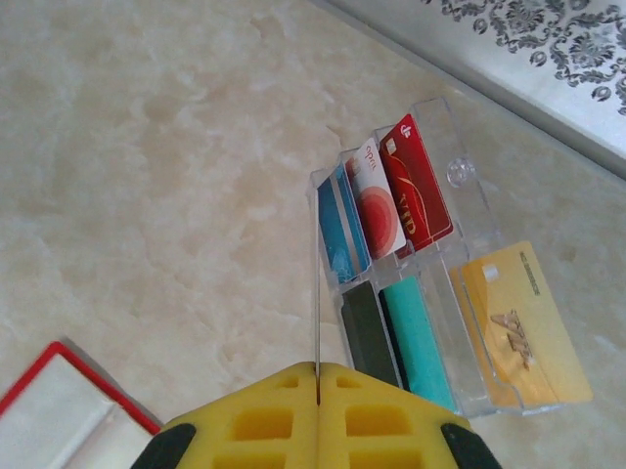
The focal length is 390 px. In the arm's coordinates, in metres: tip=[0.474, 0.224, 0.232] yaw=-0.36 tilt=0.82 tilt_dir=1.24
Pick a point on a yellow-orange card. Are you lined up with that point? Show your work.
Yellow-orange card: at (531, 366)
Spot straight below the gripper: (322, 385)
Gap right in the image ≈ 0.115 m
Gap up in the image ≈ 0.007 m
Image right, in the arm's axes = (cos(yaw), sin(yaw)) = (cos(-0.36), sin(-0.36)) = (0.936, -0.352)
Image up, in the arm's axes = (-sin(yaw), cos(yaw)) = (0.352, 0.936)
Move = gap right · image right + gap up · image up = 0.115 · (0.936, -0.352) + 0.007 · (0.352, 0.936) = (0.110, -0.034) m
New position = tip + move = (0.474, 0.224) + (0.110, -0.034) = (0.584, 0.190) m
Length of the move = √(0.110² + (-0.034)²) = 0.115 m
Lined up (within 0.02 m)? 0.115 ≥ 0.02, so no
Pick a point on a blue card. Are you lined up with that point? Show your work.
Blue card: at (339, 224)
Spot straight below the gripper: (322, 385)
Gap right in the image ≈ 0.015 m
Gap up in the image ≈ 0.118 m
Image right, in the arm's axes = (cos(yaw), sin(yaw)) = (cos(-0.36), sin(-0.36)) = (0.936, -0.352)
Image up, in the arm's axes = (-sin(yaw), cos(yaw)) = (0.352, 0.936)
Move = gap right · image right + gap up · image up = 0.015 · (0.936, -0.352) + 0.118 · (0.352, 0.936) = (0.056, 0.105) m
New position = tip + move = (0.474, 0.224) + (0.056, 0.105) = (0.530, 0.329) m
Length of the move = √(0.056² + 0.105²) = 0.119 m
Lined up (within 0.02 m)? 0.119 ≥ 0.02, so no
